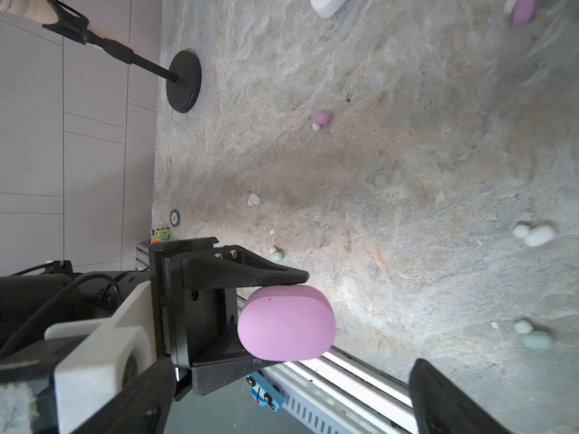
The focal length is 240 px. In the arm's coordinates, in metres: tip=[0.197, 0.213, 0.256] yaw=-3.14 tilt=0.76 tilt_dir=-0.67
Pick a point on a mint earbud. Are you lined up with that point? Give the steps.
Mint earbud: at (535, 340)
Spot straight below the gripper: (411, 272)
Offset right in the picture ≈ 0.106 m
Offset up in the picture ≈ -0.044 m
Picture right, in the arm's axes = (cos(yaw), sin(yaw)) = (cos(-3.14), sin(-3.14)) = (-1.000, -0.002)
Picture up, in the arm's axes = (-sin(yaw), cos(yaw)) = (0.002, -1.000)
Move = offset right × picture right + offset up × picture up = 0.106 × (-1.000, -0.002) + (-0.044) × (0.002, -1.000) = (-0.106, 0.044) m
Target = tip + move = (0.197, 0.213) + (-0.106, 0.044) = (0.091, 0.257) m
Distance to move = √((-0.106)² + 0.044²) = 0.115 m
Lined up (within 0.02 m)? 0.115 ≥ 0.02, so no
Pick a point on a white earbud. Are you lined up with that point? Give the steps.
White earbud: at (534, 235)
Spot straight below the gripper: (411, 272)
Offset right in the picture ≈ 0.102 m
Offset up in the picture ≈ 0.046 m
Picture right, in the arm's axes = (cos(yaw), sin(yaw)) = (cos(-3.14), sin(-3.14)) = (-1.000, -0.002)
Picture up, in the arm's axes = (-sin(yaw), cos(yaw)) = (0.002, -1.000)
Move = offset right × picture right + offset up × picture up = 0.102 × (-1.000, -0.002) + 0.046 × (0.002, -1.000) = (-0.102, -0.046) m
Target = tip + move = (0.197, 0.213) + (-0.102, -0.046) = (0.095, 0.167) m
Distance to move = √((-0.102)² + (-0.046)²) = 0.112 m
Lined up (within 0.02 m)? 0.112 ≥ 0.02, so no
